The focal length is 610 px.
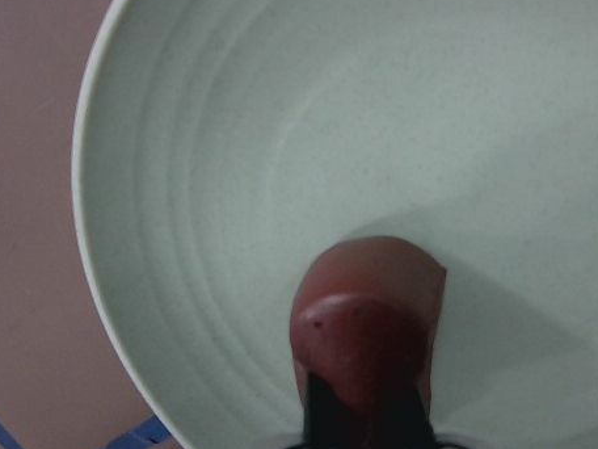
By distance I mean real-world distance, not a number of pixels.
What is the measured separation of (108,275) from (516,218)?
11.1 cm

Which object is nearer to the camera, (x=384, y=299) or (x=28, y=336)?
(x=384, y=299)

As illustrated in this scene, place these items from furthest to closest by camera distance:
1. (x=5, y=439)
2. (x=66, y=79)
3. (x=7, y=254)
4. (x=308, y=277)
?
(x=5, y=439) > (x=7, y=254) > (x=66, y=79) > (x=308, y=277)

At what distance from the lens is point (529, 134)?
0.14 metres

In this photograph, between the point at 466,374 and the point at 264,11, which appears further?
the point at 466,374

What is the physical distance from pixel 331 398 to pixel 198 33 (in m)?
0.09

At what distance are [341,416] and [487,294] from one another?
0.05 m

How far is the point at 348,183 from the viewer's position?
0.524 feet

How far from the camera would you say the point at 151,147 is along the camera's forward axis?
164mm

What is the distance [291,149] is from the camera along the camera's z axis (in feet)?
0.53

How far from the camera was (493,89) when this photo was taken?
139mm

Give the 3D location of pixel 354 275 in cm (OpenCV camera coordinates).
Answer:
(1.3, 1.1, 13.9)

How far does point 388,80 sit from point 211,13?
46 millimetres

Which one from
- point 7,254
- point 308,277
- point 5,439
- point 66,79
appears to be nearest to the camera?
point 308,277

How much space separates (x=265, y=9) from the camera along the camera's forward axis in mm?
144

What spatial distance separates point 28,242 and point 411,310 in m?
0.14

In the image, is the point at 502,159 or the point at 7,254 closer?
the point at 502,159

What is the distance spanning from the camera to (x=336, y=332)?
0.440ft

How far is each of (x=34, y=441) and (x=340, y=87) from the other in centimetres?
19.8

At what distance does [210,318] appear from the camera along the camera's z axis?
188mm

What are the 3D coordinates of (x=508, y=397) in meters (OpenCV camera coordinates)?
(0.058, 0.048, 0.170)

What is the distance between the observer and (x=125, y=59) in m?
0.15

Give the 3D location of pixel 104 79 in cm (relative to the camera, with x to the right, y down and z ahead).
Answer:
(-4.8, -3.5, 14.8)
